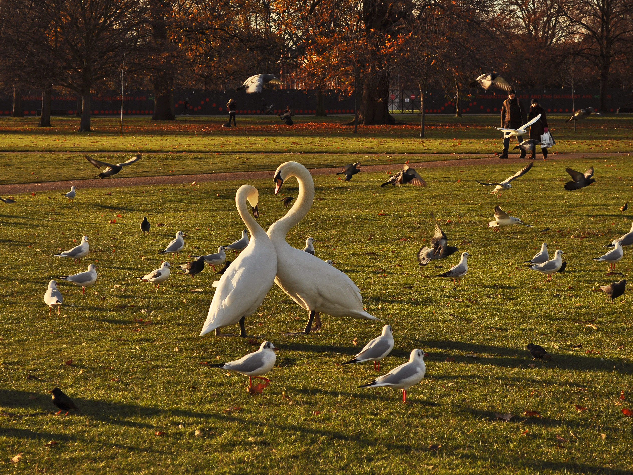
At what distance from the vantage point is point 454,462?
429 centimetres

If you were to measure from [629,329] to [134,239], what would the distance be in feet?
25.9

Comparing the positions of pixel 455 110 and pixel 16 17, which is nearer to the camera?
pixel 16 17

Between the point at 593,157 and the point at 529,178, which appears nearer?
the point at 529,178

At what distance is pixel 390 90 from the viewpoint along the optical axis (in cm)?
6085

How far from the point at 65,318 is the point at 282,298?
2.61m

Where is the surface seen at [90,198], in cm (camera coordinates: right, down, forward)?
(-553, -95, 1571)

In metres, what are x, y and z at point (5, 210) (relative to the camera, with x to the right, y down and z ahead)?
(-6.82, -0.59, 14.05)

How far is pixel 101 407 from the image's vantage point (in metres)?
4.95

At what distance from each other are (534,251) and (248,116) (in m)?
60.0

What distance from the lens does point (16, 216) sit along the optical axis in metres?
13.4

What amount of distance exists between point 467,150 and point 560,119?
30.5 metres

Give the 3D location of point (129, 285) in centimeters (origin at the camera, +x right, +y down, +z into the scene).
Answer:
(-246, 64, 846)

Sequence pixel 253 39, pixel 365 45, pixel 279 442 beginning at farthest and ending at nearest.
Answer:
pixel 253 39
pixel 365 45
pixel 279 442

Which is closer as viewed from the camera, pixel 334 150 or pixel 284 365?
pixel 284 365

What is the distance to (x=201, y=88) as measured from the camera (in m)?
71.1

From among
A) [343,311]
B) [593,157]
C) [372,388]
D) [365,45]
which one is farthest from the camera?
[365,45]

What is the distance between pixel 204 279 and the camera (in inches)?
357

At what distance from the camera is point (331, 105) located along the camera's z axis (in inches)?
2956

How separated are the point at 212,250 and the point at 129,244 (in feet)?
5.15

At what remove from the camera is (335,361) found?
601 cm

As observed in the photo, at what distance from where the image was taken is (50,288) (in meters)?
7.14

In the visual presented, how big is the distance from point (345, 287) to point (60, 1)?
40052 mm
